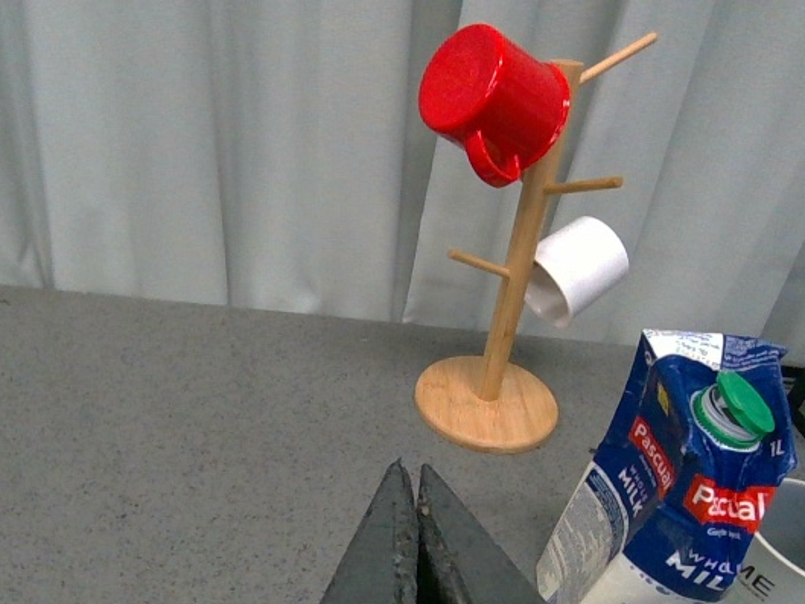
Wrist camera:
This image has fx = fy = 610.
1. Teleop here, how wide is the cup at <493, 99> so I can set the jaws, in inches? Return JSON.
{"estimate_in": 3.7}
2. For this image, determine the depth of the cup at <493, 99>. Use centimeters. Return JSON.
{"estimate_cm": 35.0}
